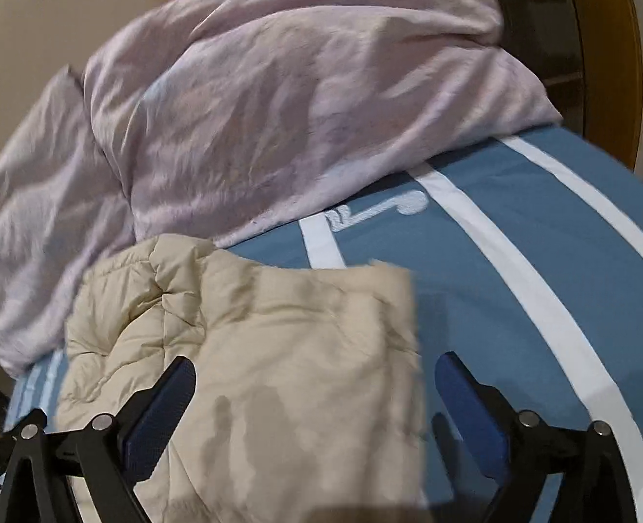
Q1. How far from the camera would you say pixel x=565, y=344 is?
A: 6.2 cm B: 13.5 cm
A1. B

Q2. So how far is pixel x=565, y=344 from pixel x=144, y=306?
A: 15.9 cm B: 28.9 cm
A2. B

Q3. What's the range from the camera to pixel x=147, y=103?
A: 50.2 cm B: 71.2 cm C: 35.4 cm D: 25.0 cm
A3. D

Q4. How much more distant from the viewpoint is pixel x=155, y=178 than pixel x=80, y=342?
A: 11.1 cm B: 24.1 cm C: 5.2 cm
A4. A

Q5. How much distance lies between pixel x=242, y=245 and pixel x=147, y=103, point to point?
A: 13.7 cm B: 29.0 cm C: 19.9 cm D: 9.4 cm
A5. C

